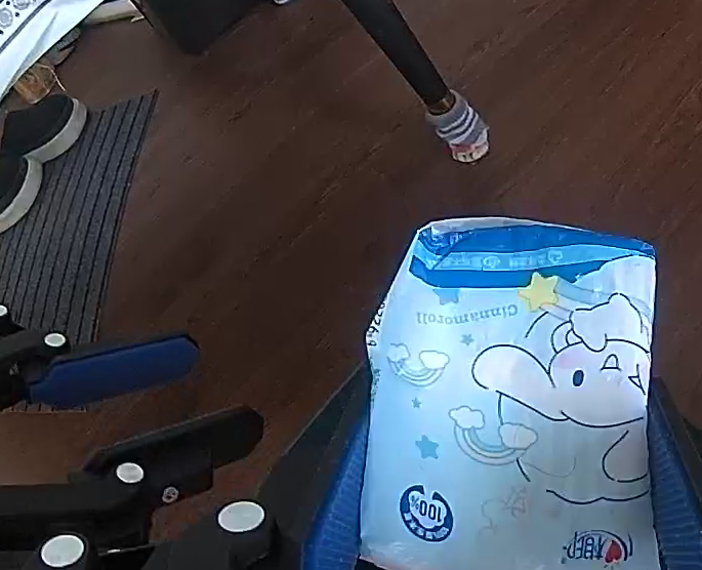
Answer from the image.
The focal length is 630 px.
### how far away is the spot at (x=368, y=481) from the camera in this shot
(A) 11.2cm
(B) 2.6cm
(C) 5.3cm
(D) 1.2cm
A

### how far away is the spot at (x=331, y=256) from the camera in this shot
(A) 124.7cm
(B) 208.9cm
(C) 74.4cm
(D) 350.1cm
C

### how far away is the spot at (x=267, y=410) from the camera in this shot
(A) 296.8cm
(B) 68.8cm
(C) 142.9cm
B

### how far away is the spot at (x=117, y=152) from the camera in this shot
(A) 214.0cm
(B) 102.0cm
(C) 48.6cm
B

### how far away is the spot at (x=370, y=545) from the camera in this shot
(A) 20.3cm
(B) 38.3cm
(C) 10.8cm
C

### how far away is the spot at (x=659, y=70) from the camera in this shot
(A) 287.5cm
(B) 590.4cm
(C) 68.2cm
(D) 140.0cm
C

